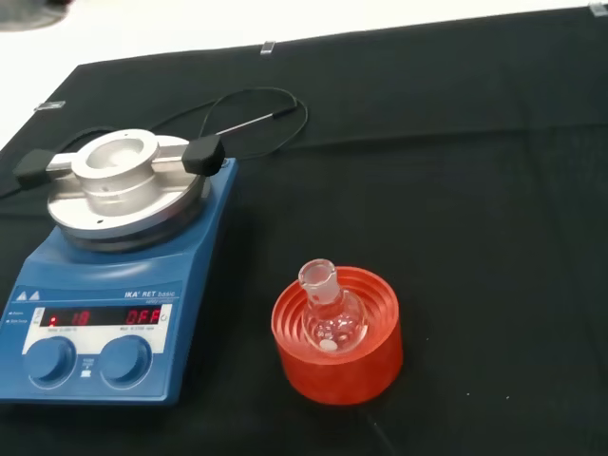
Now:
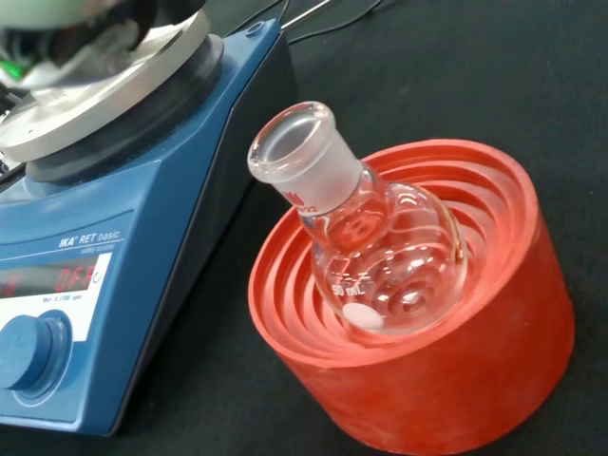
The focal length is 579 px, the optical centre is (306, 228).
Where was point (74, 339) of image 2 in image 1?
[153, 352]
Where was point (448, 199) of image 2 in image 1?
[356, 295]
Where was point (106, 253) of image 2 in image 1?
[168, 304]
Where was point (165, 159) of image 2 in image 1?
[196, 251]
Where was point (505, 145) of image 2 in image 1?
[368, 263]
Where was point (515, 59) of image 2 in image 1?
[369, 213]
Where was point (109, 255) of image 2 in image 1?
[170, 305]
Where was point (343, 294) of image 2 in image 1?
[323, 335]
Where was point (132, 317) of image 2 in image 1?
[183, 341]
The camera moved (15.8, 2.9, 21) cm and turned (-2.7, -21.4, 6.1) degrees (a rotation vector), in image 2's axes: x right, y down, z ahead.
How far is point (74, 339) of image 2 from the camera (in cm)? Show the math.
Match in image 1: (153, 352)
Lens distortion: small
Corrected for the turn = (153, 352) rotated by (2.7, 21.4, -6.1) degrees = (385, 325)
Disparity in x = 385 − 74 = 311 px
Pixels from centre = 385 − 306 = 79 px
Depth = (focal length × move right − pixels from centre × move ahead) / disparity = (579 × 15.8 − 79 × 21) / 311 = (9148.2 − 1659) / 311 = 7489.2 / 311 = 24.1 cm
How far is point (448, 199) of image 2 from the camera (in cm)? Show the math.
Match in image 1: (356, 295)
Lens distortion: small
Corrected for the turn = (356, 295) rotated by (2.7, 21.4, -6.1) degrees = (598, 254)
Disparity in x = 598 − 448 = 150 px
Pixels from centre = 598 − 306 = 292 px
Depth = (focal length × move right − pixels from centre × move ahead) / disparity = (579 × 15.8 − 292 × 21) / 150 = (9148.2 − 6132) / 150 = 3016.2 / 150 = 20.1 cm
